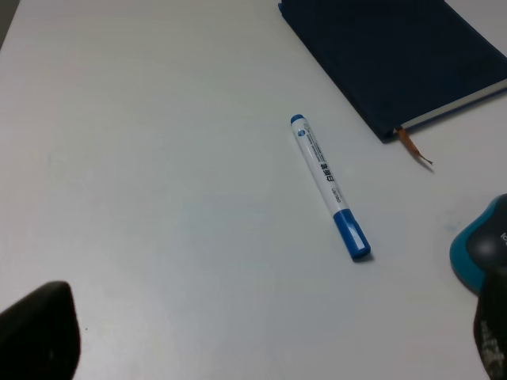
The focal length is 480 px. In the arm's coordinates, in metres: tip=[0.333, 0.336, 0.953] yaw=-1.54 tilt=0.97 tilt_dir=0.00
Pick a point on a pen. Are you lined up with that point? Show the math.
Pen: pixel (329, 186)
Spot straight below the gripper: below the picture
Error right in the picture ≈ 0.066 m
Error up in the picture ≈ 0.174 m
Picture right, in the arm's axes = (cos(yaw), sin(yaw)) = (cos(-1.54), sin(-1.54)) = (0.031, -1.000)
Picture up, in the arm's axes = (-sin(yaw), cos(yaw)) = (1.000, 0.031)
Move = error right × picture right + error up × picture up = 0.066 × (0.031, -1.000) + 0.174 × (1.000, 0.031) = (0.176, -0.061) m
Goal = tip + move = (0.333, 0.336) + (0.176, -0.061) = (0.509, 0.275) m
Length of the move = √(0.176² + (-0.061)²) = 0.186 m
Lined up (within 0.02 m)? 0.186 ≥ 0.02, so no
